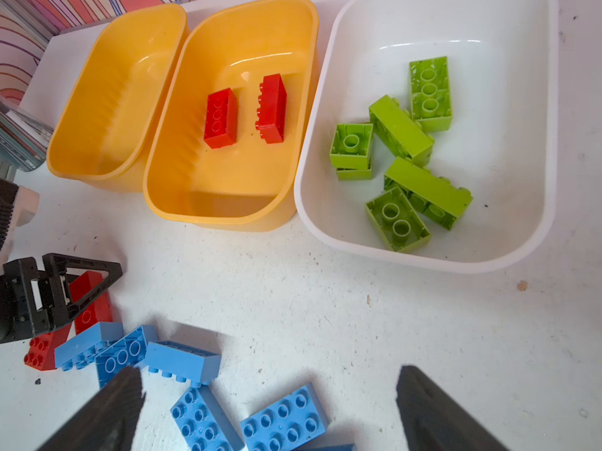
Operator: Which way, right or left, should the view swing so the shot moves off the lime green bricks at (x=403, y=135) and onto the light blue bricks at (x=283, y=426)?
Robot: left
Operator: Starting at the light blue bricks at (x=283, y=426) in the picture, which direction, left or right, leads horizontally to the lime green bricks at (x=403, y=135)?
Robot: right
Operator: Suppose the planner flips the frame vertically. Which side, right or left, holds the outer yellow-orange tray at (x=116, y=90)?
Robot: left
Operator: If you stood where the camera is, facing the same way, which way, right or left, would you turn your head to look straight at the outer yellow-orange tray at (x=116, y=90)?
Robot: left
